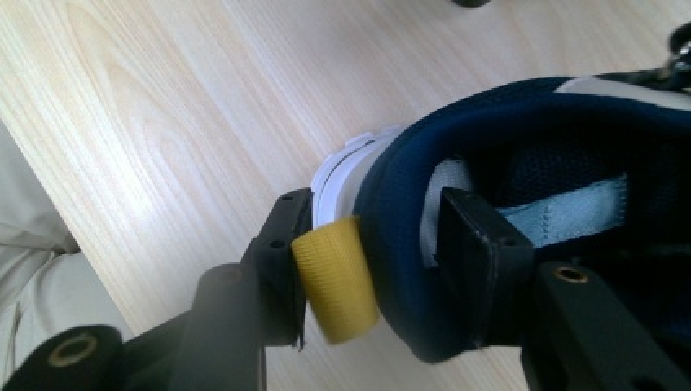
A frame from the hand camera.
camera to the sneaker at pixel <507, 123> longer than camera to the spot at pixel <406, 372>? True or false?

false

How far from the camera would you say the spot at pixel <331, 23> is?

around 176mm

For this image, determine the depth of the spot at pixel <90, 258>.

around 193mm

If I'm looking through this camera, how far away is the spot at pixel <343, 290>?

around 69mm

